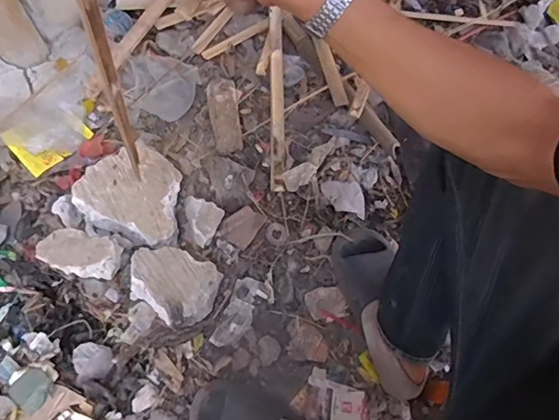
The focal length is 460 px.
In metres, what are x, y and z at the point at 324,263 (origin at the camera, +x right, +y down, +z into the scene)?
(0.086, 0.102, 0.883)

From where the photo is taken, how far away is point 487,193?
486 millimetres

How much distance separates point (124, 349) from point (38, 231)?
314 mm

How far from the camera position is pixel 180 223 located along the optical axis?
927mm

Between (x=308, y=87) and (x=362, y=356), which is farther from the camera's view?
(x=308, y=87)

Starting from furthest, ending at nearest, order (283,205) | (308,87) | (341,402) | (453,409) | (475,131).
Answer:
(308,87) → (283,205) → (341,402) → (453,409) → (475,131)

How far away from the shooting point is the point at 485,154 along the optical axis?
40.9cm

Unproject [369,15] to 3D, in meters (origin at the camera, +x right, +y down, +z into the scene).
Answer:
(0.071, -0.154, 0.367)

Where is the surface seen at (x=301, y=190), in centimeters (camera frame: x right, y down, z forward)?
(4.3, -3.8, 91.4)

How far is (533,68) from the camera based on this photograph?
1.695 feet

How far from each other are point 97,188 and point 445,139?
708mm

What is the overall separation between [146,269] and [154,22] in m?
0.599

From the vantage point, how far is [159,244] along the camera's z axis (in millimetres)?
878

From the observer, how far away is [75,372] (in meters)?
0.793

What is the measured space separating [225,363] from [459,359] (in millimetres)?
440

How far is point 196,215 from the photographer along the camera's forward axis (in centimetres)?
88.3

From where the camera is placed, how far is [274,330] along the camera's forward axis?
836mm

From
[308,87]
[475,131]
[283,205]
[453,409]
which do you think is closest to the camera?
[475,131]

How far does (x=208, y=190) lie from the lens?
0.944 meters

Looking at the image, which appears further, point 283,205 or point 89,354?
point 283,205

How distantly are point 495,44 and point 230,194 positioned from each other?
728 mm

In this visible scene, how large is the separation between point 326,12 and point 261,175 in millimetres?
596

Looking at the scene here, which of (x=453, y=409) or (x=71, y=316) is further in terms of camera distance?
(x=71, y=316)
